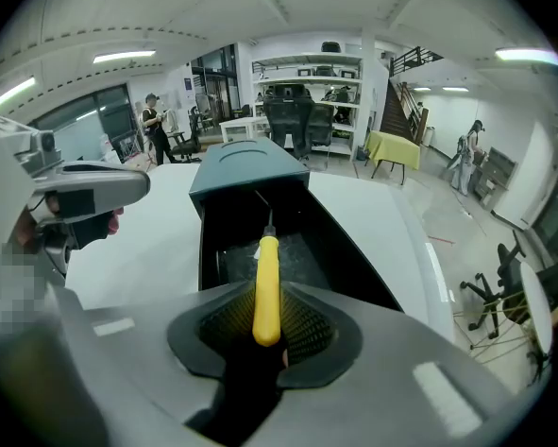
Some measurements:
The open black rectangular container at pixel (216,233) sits 6.8in from the camera.
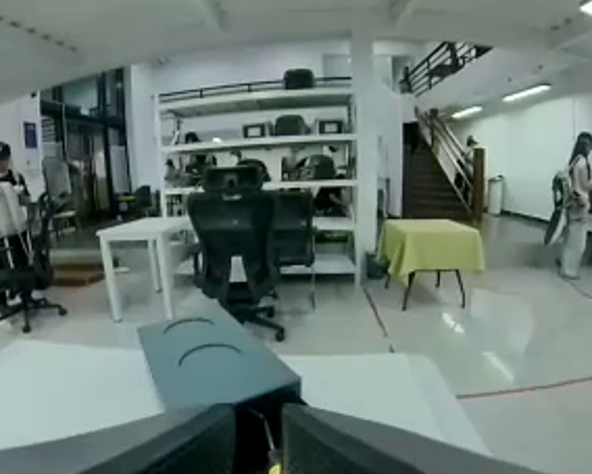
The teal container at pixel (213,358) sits 14.5in from the camera.
